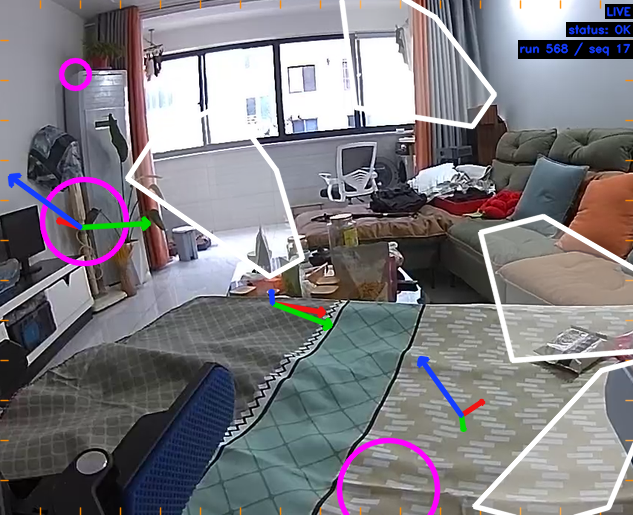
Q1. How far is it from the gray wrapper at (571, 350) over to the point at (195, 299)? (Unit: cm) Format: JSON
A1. {"value_cm": 45}

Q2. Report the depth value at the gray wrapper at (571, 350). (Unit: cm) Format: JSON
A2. {"value_cm": 33}

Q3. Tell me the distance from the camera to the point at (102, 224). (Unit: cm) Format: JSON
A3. {"value_cm": 324}

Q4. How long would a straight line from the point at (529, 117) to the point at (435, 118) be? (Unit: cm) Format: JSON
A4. {"value_cm": 92}

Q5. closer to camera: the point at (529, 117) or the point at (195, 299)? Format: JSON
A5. {"value": "point at (195, 299)"}

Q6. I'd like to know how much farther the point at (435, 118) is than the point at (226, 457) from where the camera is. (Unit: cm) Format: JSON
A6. {"value_cm": 343}

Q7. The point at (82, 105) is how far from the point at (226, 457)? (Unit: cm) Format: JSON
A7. {"value_cm": 353}

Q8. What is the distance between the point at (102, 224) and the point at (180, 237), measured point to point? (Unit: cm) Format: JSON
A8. {"value_cm": 92}

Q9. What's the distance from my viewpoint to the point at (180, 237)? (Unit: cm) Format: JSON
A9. {"value_cm": 406}

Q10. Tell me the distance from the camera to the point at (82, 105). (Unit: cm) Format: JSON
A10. {"value_cm": 305}

